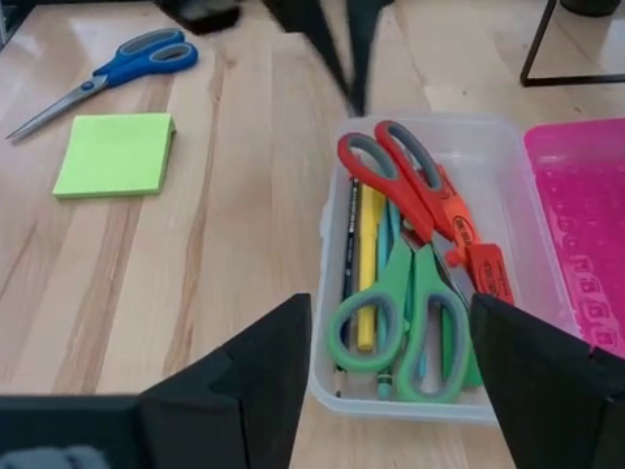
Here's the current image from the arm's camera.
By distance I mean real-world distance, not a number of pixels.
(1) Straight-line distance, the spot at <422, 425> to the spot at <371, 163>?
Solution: About 171 mm apart.
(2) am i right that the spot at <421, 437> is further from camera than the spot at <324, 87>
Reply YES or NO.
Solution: NO
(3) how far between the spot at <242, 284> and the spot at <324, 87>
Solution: roughly 221 mm
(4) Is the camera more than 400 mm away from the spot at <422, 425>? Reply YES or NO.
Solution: NO
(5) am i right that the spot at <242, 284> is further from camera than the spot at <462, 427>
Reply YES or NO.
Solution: YES
